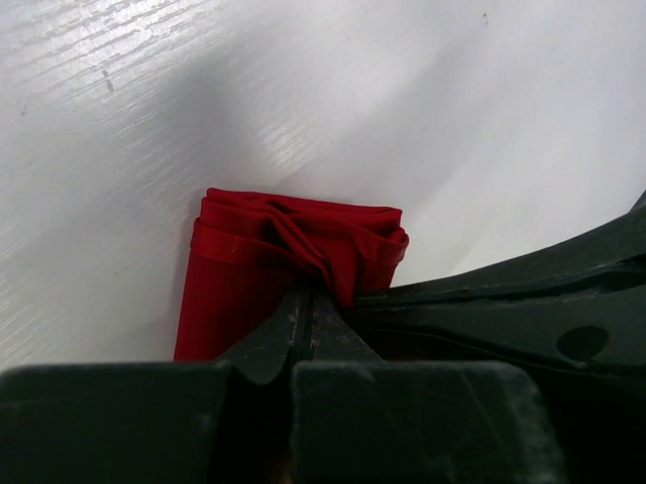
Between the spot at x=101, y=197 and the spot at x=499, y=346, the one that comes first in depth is the spot at x=499, y=346.
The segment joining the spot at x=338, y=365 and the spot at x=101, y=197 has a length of 10 centimeters.
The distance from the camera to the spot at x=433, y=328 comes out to 10 centimeters.
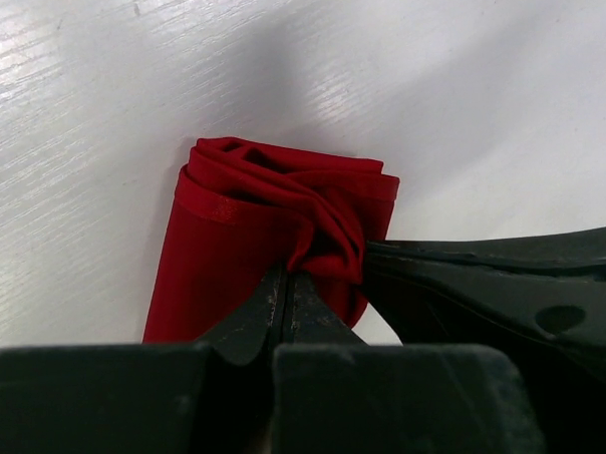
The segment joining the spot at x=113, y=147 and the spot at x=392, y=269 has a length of 9 centimeters.
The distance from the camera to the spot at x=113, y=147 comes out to 12 centimeters.
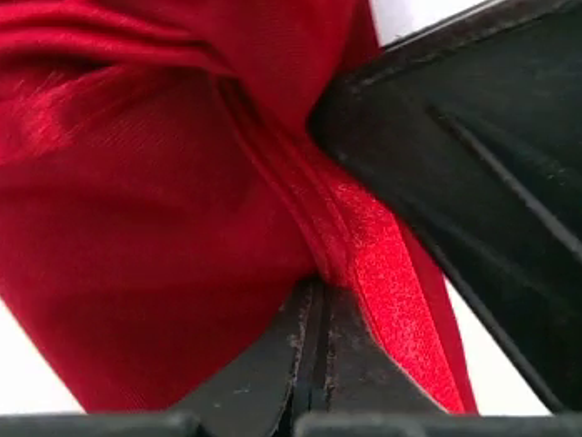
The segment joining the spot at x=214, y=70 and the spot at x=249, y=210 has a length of 3 centimeters.
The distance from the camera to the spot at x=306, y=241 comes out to 13 centimeters.
